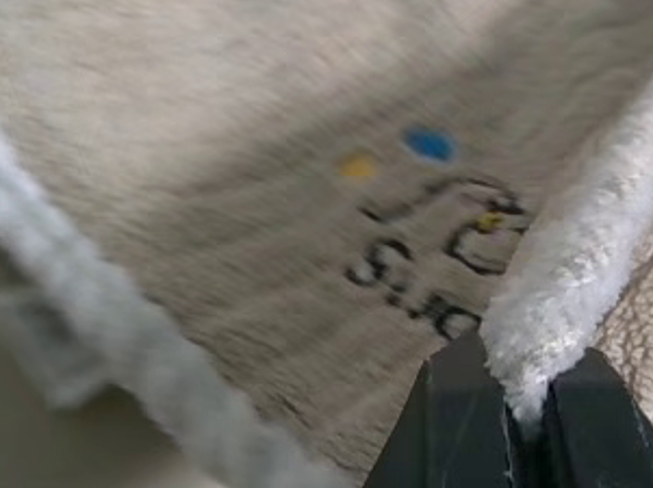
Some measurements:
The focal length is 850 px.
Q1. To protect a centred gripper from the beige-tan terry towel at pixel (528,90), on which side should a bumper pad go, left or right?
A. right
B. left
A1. A. right

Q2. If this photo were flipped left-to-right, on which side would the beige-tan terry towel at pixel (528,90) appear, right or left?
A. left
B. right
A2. A. left

